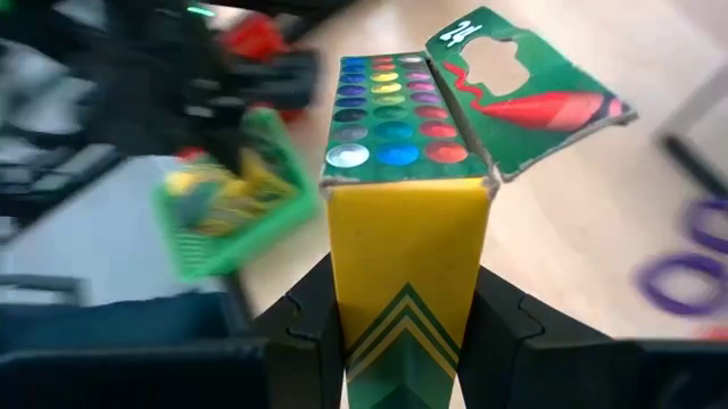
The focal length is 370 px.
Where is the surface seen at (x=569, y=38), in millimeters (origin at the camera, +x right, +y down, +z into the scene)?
(196, -155, 346)

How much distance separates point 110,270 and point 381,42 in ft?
5.282

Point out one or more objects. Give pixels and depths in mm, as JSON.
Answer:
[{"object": "open crayon box", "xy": [407, 244], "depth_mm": 65}]

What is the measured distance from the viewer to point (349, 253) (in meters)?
0.066

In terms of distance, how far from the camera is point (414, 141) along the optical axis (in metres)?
0.070

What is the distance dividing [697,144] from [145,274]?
166.3cm

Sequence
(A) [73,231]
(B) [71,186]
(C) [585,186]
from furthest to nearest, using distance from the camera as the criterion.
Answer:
(A) [73,231], (B) [71,186], (C) [585,186]

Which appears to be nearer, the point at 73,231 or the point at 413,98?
the point at 413,98

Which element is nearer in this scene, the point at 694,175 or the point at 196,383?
the point at 196,383

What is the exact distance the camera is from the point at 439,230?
62 mm

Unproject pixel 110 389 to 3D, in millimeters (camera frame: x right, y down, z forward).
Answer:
(-24, 18, 35)

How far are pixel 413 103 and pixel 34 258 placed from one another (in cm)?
222.7

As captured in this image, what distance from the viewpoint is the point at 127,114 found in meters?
0.191

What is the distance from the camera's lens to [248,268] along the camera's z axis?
1.272 ft

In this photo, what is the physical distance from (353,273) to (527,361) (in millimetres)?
32

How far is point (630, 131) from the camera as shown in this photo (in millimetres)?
309

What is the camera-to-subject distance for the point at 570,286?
0.297 metres

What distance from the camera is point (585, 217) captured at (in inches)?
12.03
